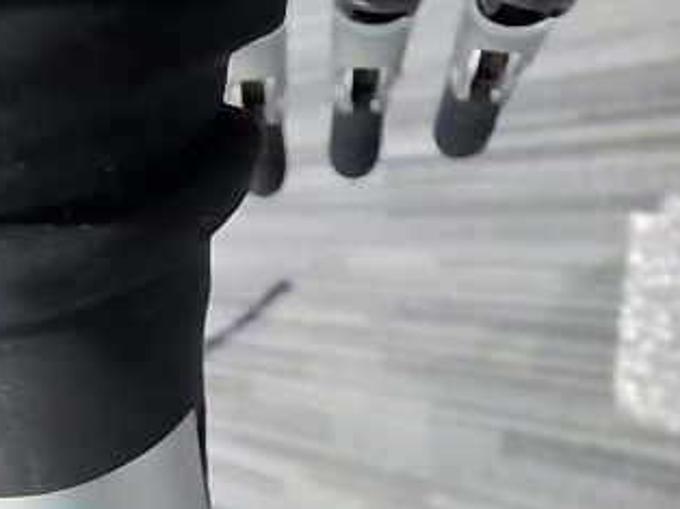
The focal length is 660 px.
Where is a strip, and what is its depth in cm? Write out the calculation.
Location: (661, 310)
Edge pixels: (648, 427), (672, 192)
Span in the image = sqrt((672 - 648)**2 + (427 - 192)**2) = 236 px
Physical span ~ 20.8 cm
Depth = focal length * physical span / span in the image = 660 * 20.8 / 236 = 58.2 cm
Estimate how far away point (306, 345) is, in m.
0.821
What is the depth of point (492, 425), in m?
0.669
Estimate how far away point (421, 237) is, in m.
0.727
